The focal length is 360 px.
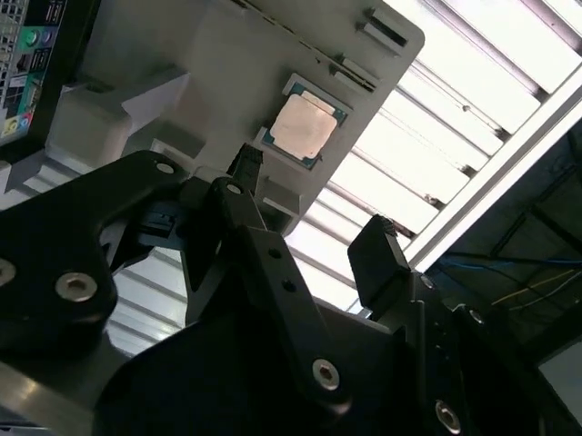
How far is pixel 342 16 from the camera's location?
0.259 m

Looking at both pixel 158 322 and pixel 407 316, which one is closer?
pixel 407 316

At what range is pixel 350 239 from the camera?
357mm

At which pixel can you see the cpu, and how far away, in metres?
[304,127], 0.282 metres

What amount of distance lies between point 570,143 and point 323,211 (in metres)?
1.159

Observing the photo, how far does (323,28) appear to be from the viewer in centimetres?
26.3

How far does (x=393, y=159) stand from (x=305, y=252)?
4.92 inches

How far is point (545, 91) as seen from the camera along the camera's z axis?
0.948ft

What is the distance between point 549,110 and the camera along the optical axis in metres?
0.294

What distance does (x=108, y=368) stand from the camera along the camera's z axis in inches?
2.40

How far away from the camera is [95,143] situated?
0.164 m

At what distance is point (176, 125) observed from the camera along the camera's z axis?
0.297 metres

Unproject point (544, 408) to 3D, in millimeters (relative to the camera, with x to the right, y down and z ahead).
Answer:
(61, 47, 86)

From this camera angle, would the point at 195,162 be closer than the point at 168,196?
No

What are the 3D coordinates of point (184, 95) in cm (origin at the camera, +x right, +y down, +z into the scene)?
(-8.4, -9.5, 28.6)

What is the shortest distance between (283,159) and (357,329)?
22.4cm

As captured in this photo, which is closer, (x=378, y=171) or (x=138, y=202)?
(x=138, y=202)

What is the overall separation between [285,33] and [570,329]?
1334 millimetres
